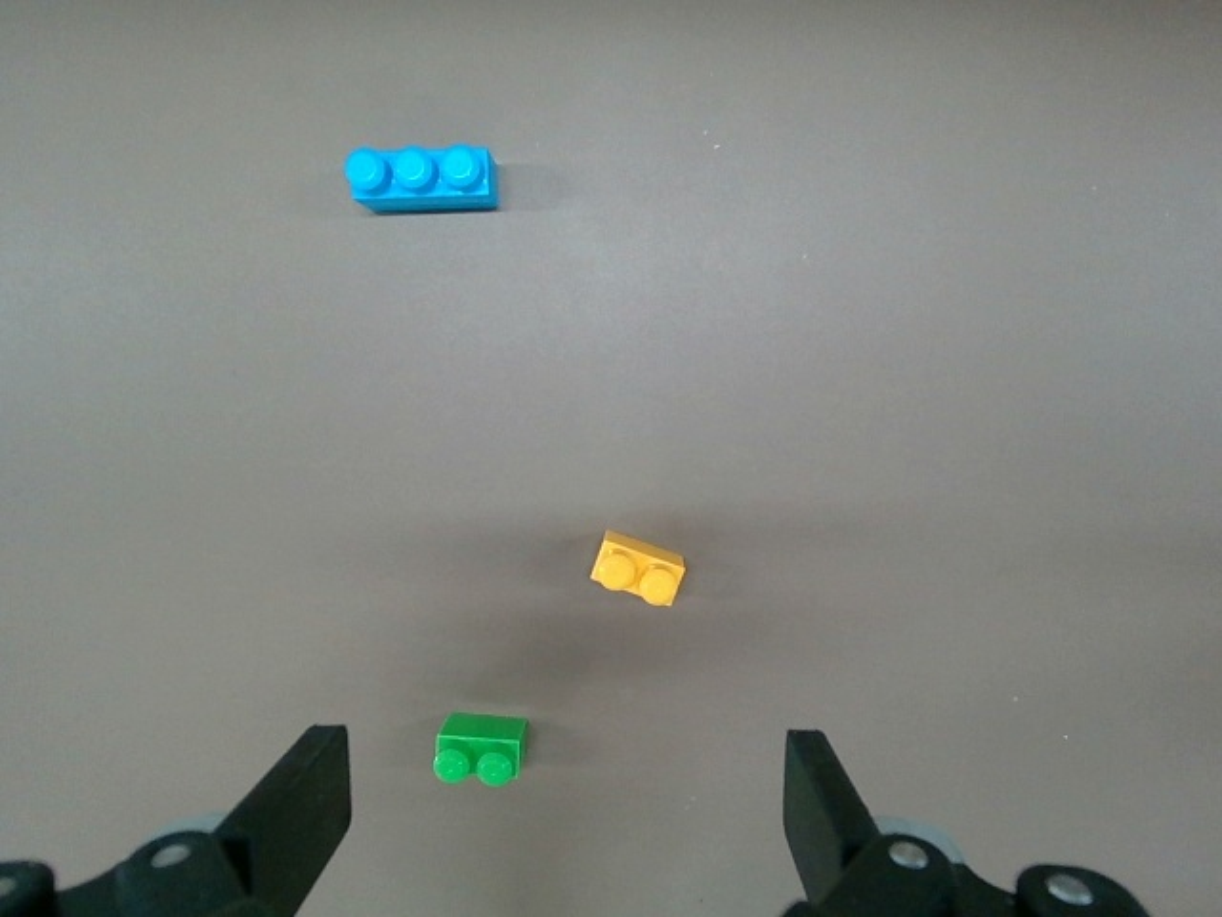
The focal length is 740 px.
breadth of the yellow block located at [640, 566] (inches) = 1.6
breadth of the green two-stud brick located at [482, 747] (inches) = 2.6
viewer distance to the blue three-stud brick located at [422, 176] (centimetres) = 48.3
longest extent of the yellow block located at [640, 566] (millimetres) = 63
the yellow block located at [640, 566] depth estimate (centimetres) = 52.6
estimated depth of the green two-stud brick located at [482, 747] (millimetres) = 547
